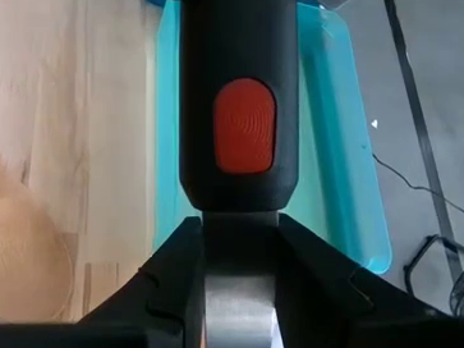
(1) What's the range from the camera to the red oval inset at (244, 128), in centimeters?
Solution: 8.7 cm
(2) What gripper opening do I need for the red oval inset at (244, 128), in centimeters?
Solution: 1.3 cm
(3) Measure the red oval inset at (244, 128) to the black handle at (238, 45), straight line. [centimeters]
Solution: 1.7 cm
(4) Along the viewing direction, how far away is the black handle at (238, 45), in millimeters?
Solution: 86 mm
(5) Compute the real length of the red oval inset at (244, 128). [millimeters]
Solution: 20 mm
